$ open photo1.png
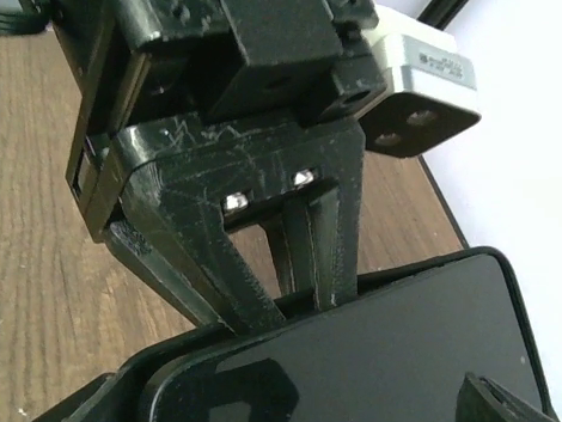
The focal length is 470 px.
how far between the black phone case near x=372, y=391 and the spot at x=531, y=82 approx. 54.8 centimetres
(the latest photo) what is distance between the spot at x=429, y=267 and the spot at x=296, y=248 approx. 4.7 centimetres
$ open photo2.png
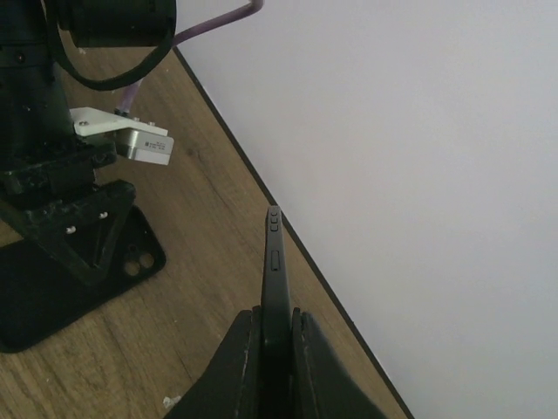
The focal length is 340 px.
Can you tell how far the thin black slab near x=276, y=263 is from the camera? approx. 11.7 centimetres
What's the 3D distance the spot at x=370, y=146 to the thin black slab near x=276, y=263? approx. 39.2 centimetres
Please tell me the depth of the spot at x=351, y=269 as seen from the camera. approx. 54.3 centimetres
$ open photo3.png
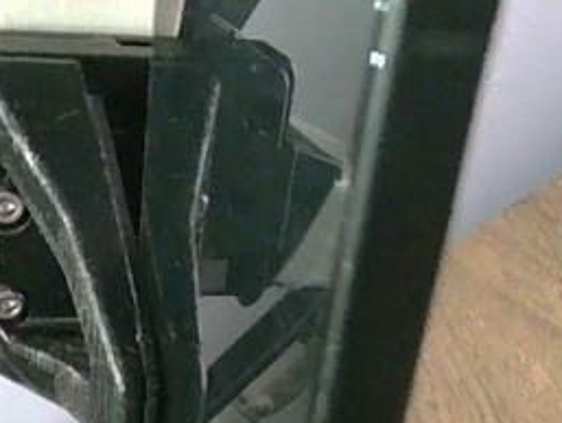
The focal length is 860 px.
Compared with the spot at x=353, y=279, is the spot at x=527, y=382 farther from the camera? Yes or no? yes
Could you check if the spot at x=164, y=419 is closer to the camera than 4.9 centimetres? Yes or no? no
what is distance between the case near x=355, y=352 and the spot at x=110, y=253 approx. 7.3 centimetres
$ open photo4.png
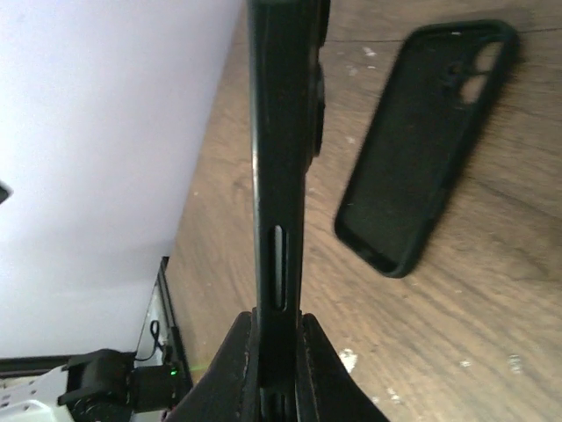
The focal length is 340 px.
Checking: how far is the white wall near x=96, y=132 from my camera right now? approx. 61.4 centimetres
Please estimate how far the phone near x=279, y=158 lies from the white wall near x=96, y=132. approx. 66.6 centimetres
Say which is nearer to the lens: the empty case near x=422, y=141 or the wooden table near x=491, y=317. the wooden table
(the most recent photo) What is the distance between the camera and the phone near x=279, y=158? approx. 5.1 centimetres
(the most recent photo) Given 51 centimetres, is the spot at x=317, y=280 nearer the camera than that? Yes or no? yes
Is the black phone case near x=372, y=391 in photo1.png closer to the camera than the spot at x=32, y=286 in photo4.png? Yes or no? yes
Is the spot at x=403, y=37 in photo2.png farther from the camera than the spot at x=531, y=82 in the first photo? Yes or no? no
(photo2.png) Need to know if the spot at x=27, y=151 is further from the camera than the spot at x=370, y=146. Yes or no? no
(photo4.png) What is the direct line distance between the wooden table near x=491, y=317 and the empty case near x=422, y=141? approx. 10.6 centimetres
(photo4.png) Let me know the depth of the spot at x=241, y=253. approx. 41.8 centimetres
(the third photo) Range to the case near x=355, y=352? approx. 6.5 centimetres
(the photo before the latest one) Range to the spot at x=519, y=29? approx. 64.9 centimetres
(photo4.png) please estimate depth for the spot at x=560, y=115 approx. 15.3 centimetres
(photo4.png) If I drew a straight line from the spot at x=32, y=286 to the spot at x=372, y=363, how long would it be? approx. 72.5 centimetres
